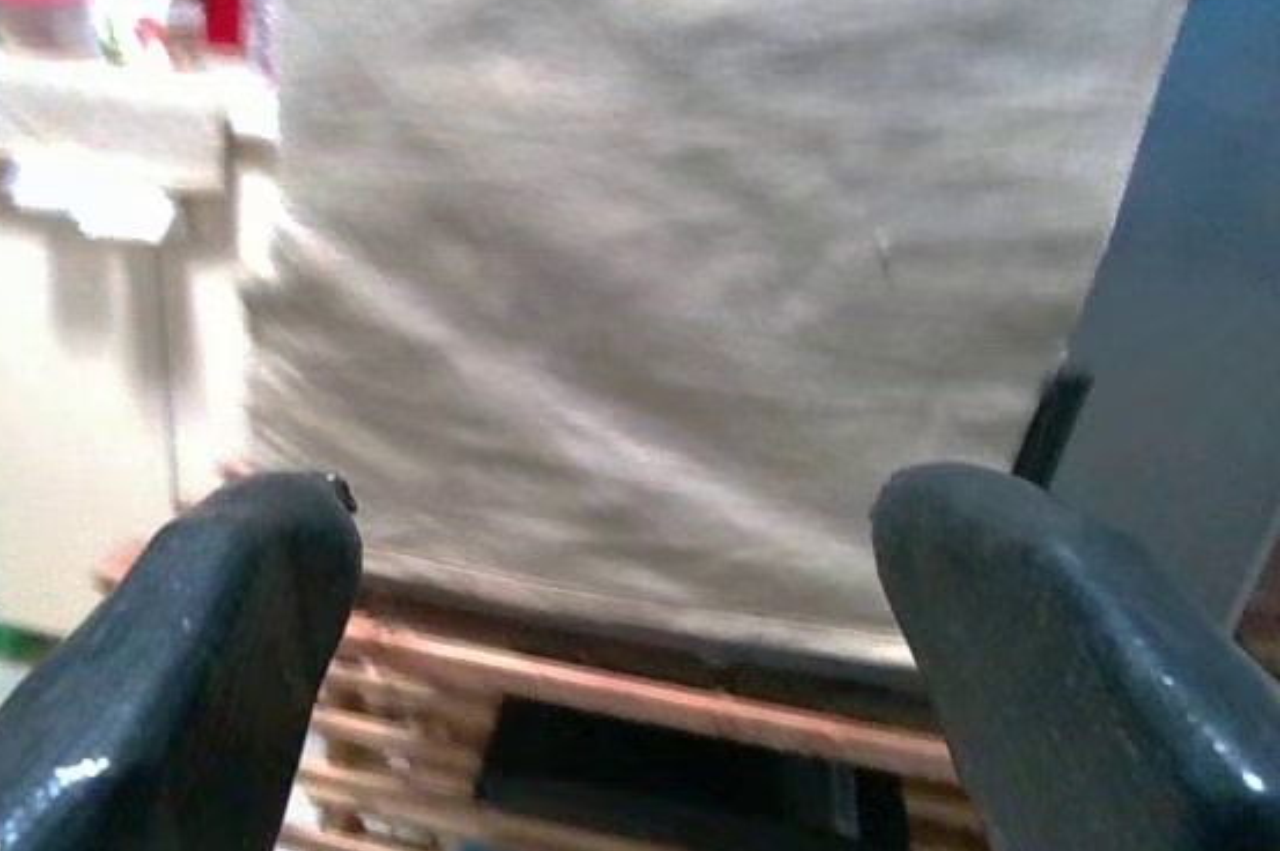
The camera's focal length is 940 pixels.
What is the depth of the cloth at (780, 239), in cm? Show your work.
Physical size ≈ 26.6 cm
Endpoints: (281, 207), (1099, 261)
Size in pixels = √((1099 - 281)² + (261 - 207)²) = 820 px
Depth = focal length × physical size / size in pixels = 940 × 26.6 / 820 = 30.5 cm
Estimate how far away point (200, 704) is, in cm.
6.3
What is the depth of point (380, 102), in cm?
30.5
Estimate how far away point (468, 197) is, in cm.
31.1
